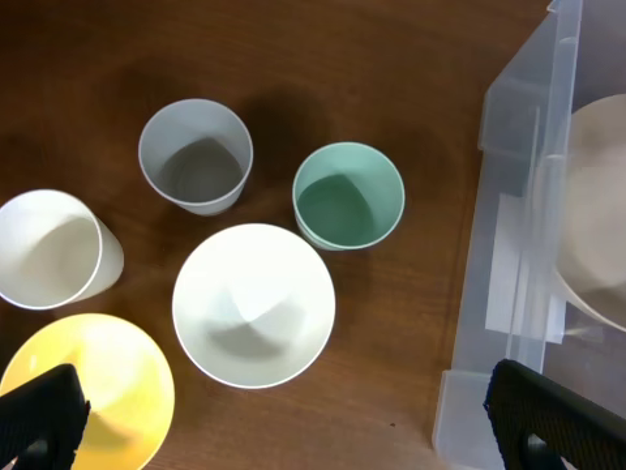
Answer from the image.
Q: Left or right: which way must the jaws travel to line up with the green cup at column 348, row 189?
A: From what I can see, right.
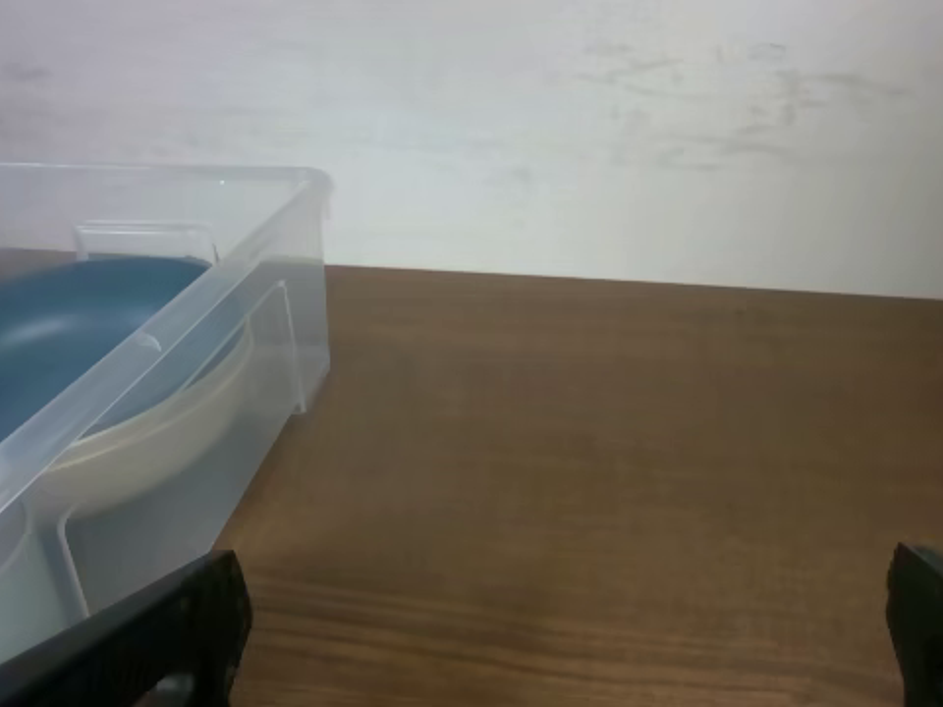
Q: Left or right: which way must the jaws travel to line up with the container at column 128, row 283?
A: From what I can see, left.
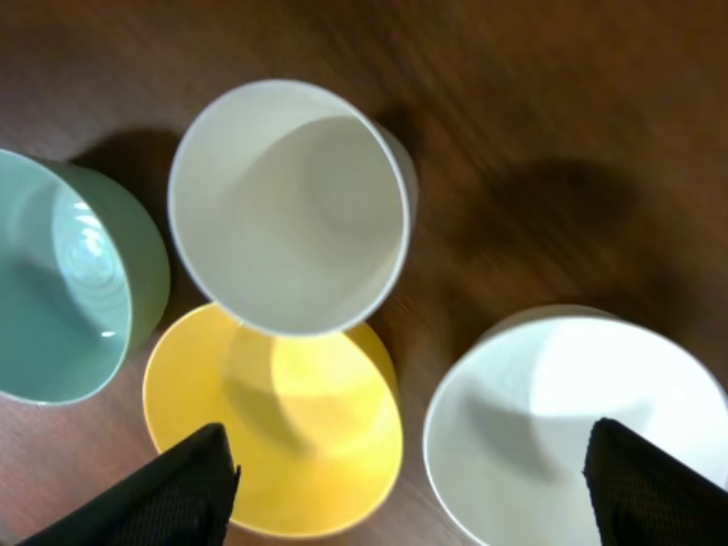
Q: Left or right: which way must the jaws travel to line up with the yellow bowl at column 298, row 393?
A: From what I can see, left.
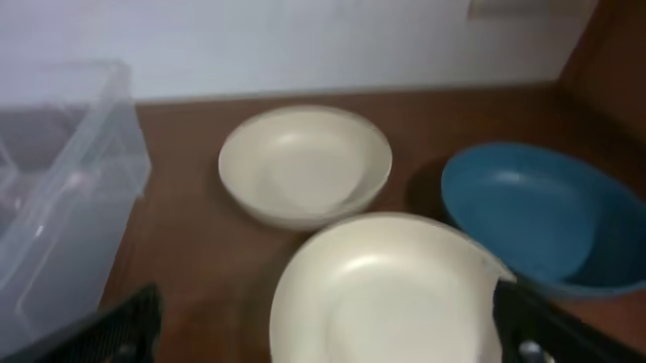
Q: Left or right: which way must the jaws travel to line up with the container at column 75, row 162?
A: From what I can see, left.
